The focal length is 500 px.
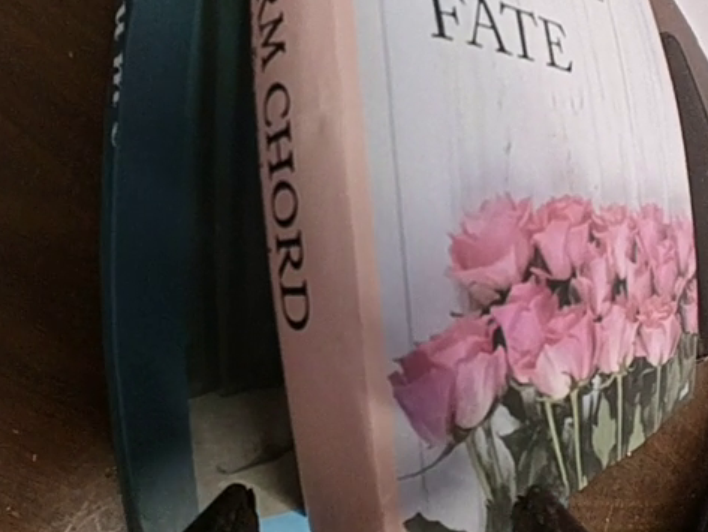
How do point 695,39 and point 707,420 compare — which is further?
point 695,39

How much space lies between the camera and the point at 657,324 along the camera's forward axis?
149 millimetres

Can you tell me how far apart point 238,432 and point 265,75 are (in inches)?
3.26

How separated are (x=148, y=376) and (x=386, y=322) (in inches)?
2.22

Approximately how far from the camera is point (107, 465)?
13.3cm

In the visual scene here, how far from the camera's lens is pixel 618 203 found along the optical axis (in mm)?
136

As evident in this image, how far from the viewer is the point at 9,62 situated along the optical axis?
0.398 ft

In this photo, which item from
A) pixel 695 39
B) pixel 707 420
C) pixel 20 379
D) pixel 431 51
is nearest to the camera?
pixel 431 51

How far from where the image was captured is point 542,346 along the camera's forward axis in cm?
11.6

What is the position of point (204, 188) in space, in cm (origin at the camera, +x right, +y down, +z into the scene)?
(-3.6, -1.8, 11.5)

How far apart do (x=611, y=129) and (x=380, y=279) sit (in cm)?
9.6

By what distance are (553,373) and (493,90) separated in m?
0.071

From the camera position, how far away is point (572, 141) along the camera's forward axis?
125 mm

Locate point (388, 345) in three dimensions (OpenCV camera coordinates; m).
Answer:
(0.006, 0.015, 0.094)

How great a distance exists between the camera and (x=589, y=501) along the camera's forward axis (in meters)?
0.254

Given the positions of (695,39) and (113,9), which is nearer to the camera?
(113,9)

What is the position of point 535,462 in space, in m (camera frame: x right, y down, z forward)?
(0.045, 0.050, 0.114)

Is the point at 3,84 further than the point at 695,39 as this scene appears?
No

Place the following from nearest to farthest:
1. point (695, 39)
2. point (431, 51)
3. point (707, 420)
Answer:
point (431, 51) → point (707, 420) → point (695, 39)

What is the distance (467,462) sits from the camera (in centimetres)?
10.3

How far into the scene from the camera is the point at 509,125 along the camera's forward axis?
0.112 meters

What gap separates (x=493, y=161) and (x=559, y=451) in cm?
7.7

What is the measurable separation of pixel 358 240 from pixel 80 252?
92 mm
